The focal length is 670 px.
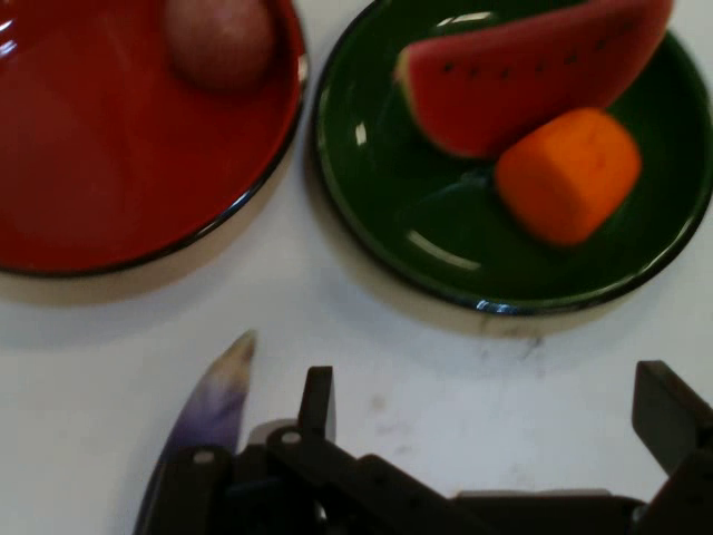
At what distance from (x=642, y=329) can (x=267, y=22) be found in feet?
0.90

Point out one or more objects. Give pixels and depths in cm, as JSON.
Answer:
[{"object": "eggplant", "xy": [212, 408], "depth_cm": 34.6}]

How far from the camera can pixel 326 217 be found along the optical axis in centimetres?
39.3

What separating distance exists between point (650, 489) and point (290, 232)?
0.758 ft

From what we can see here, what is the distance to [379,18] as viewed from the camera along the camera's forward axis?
0.41 m

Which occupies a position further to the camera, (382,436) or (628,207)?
(628,207)

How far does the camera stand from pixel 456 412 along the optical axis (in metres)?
0.35

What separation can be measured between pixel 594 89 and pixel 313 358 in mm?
213

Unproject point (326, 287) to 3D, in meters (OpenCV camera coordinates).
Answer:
(-0.017, 0.011, 0.377)

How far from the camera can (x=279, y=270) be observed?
38.1 cm

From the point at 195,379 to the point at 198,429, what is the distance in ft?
0.10

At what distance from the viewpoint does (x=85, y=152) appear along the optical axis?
15.95 inches

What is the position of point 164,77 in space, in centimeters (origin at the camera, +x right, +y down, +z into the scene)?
(-12.1, -11.9, 42.4)

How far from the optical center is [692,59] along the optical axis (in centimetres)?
39.3

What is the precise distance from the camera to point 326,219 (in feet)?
1.29

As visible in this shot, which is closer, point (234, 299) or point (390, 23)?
point (234, 299)

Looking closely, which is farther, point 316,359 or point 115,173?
point 115,173

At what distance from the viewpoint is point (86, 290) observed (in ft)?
1.24
